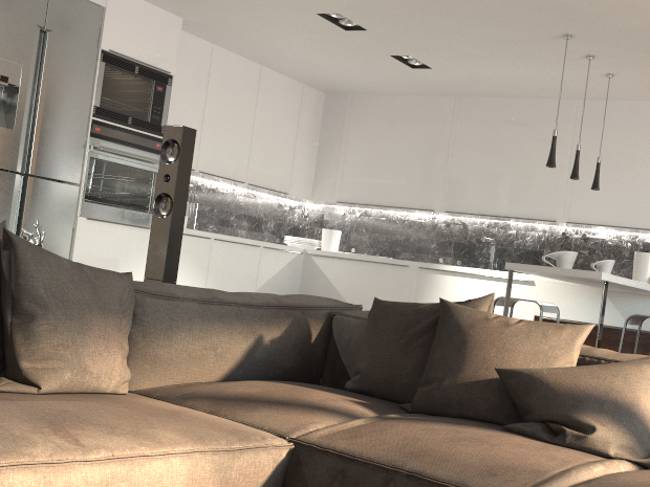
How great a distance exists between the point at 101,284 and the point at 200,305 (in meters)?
0.50

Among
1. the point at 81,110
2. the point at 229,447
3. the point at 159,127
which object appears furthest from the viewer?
the point at 159,127

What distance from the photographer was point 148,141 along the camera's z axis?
268 inches

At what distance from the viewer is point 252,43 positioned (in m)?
7.38

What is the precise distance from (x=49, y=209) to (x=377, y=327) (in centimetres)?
373

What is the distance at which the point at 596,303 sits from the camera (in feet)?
22.4

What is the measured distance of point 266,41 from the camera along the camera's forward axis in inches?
285

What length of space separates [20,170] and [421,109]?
12.0 feet

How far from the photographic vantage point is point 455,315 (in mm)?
2734

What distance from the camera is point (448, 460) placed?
203cm

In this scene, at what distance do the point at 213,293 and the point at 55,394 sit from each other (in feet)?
2.79

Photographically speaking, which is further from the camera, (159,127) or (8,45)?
(159,127)

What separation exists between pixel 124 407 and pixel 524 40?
456cm

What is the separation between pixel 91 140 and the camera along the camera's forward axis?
251 inches

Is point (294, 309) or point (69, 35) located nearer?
point (294, 309)

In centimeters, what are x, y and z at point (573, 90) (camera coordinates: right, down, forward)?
(197, -122, 719)

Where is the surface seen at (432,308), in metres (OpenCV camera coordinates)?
(0.34, 0.21, 2.91)

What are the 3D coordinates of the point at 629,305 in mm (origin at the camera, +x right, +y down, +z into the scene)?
(2276, 460, 6682)

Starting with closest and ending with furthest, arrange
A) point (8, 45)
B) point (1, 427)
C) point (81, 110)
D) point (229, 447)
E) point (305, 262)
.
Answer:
point (1, 427) → point (229, 447) → point (8, 45) → point (81, 110) → point (305, 262)

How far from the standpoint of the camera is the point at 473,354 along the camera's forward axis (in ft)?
8.51

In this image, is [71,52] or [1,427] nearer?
[1,427]

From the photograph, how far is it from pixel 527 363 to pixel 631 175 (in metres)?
5.04

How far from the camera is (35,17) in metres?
5.95
